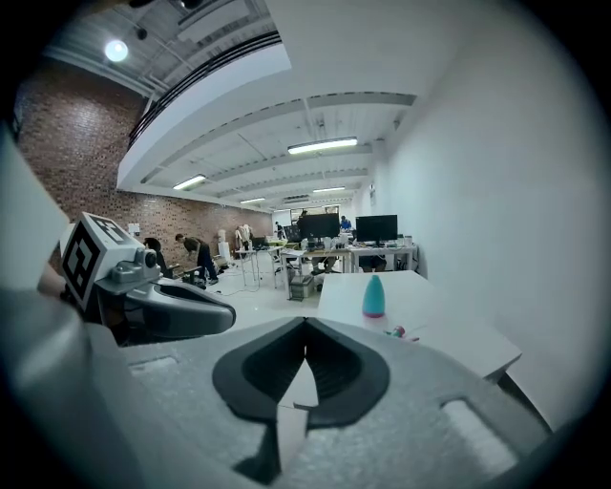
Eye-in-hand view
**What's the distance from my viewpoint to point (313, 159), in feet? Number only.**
10.1

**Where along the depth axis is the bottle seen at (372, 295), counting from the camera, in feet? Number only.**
1.4

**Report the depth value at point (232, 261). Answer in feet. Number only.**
16.2

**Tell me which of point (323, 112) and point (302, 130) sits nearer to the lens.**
point (323, 112)

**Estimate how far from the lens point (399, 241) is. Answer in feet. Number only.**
5.7

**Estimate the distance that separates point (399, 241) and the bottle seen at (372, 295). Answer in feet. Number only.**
5.5

